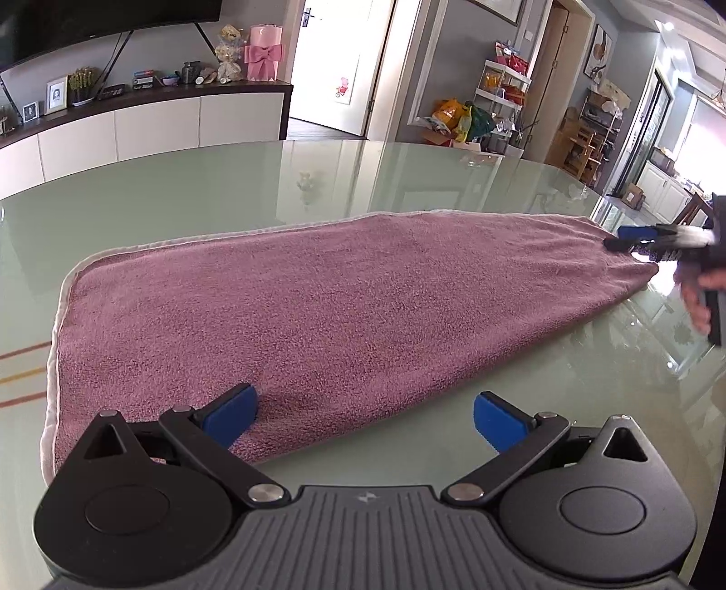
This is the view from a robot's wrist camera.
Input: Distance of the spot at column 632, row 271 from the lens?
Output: 0.38 metres.
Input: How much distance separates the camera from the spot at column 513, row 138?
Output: 2.25 metres.
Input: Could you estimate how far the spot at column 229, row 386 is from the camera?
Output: 0.15 metres.
